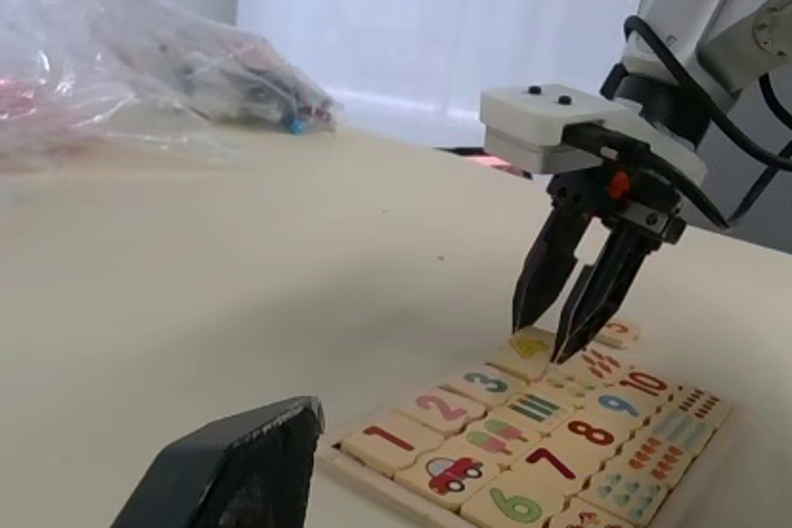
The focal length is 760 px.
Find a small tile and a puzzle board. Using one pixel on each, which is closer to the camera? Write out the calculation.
Small tile: at (511, 507), depth: about 27.1 cm
Puzzle board: at (567, 469), depth: about 30.1 cm
Depths: 27.1 < 30.1
Closer: small tile
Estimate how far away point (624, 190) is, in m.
0.341
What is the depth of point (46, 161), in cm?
50.9
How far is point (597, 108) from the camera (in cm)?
31.0
